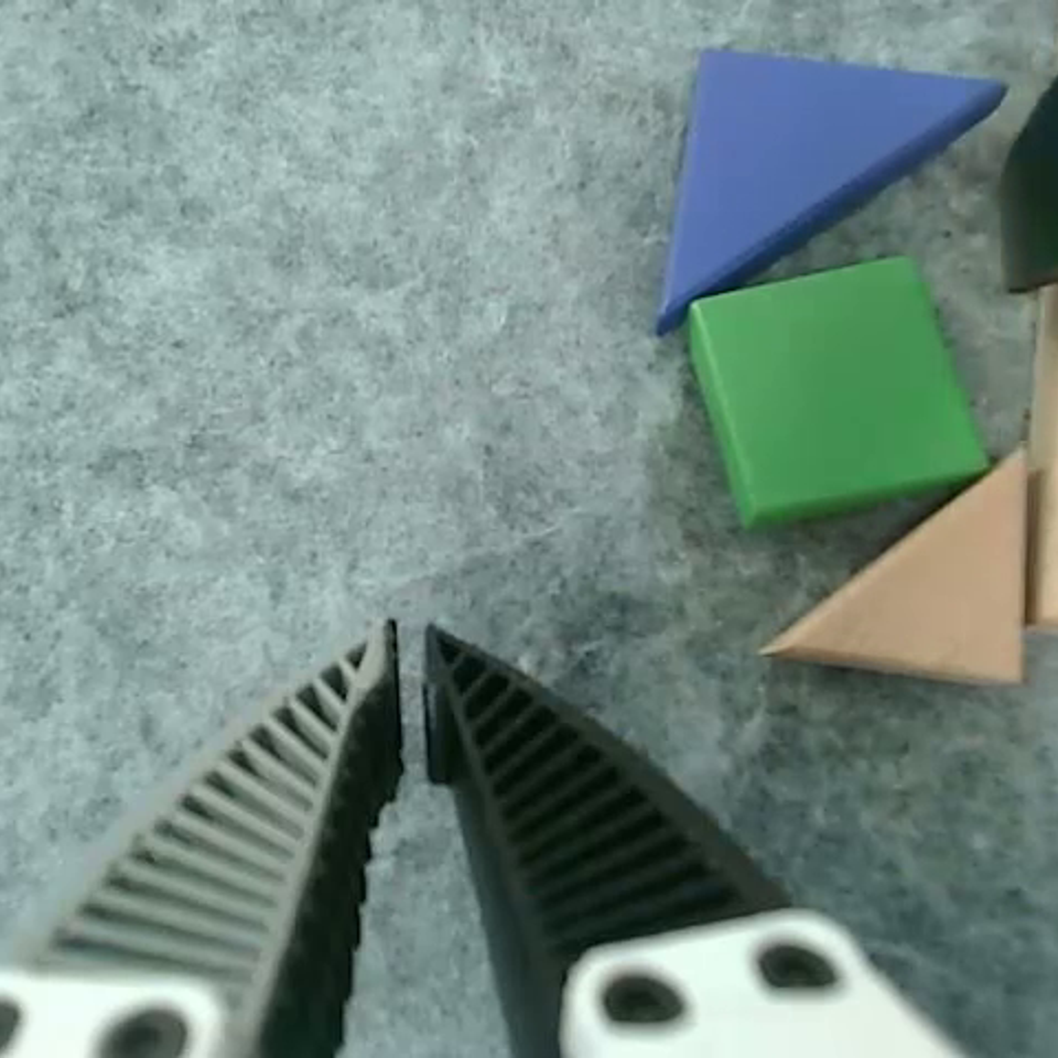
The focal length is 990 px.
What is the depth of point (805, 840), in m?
0.142
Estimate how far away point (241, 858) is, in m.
0.091
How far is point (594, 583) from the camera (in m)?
0.152
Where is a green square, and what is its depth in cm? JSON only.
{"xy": [834, 386], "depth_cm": 14.7}
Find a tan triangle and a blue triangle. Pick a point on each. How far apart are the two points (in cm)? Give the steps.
Tan triangle: at (926, 600), depth ≈ 14.0 cm
Blue triangle: at (792, 155), depth ≈ 15.6 cm
Offset across the image ≈ 7.0 cm
Depth offset = 15.6 - 14.0 = 1.6 cm
Distance = √(offset across the image² + depth offset²) = √(7.0² + 1.6²) = 7.2 cm
